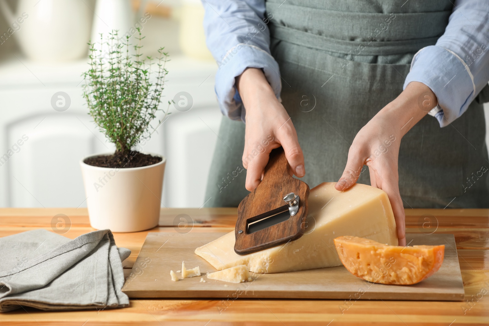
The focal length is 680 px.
**Question:** Find the real distance, not the image one, between the white ceramic flower pot at (x=123, y=196) and the cheese with orange rind at (x=388, y=260).
**Answer:** 0.357 meters

**Question:** How wide is the cheese slicer, so I know how far to open the claw?
**Answer:** 0.078 meters

**Question:** The green thyme sprig at (x=124, y=91) is how far from the wedge of hard cheese at (x=318, y=232)?
**Answer:** 0.312 meters

**Question:** Not the length, the width: how wide is the rolled shirt cuff at (x=443, y=81)?
**Answer:** 0.100 meters

**Question:** How wide does the green thyme sprig measure?
**Answer:** 0.106 meters

**Question:** I need the length of the green thyme sprig.
**Answer:** 0.161 meters

**Question:** How far back from the lens is the white ceramic flower pot?
**Answer:** 0.890 meters

**Question:** gripper aperture needed for the wedge of hard cheese at (x=318, y=232)?
**Answer:** 0.091 meters

